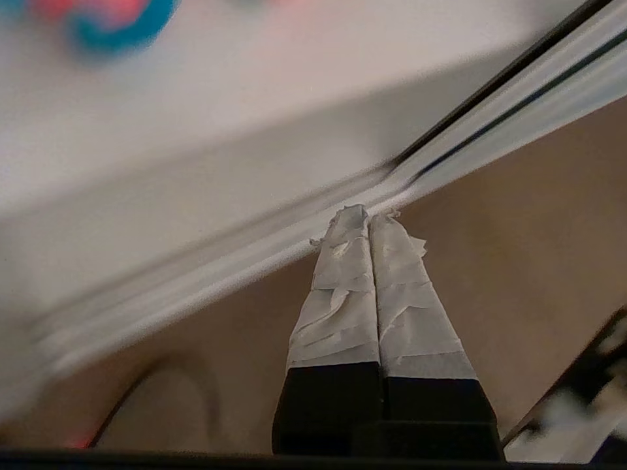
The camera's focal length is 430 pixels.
Of the spot at pixel (156, 373) and the spot at pixel (312, 18), which is a longer way from the camera?
=> the spot at pixel (156, 373)
Which sits in front relative to the camera, the spot at pixel (580, 244) or the spot at pixel (200, 326)?
=> the spot at pixel (200, 326)
Is the spot at pixel (220, 423) nearer than 120 centimetres to the camera or not?
=> yes
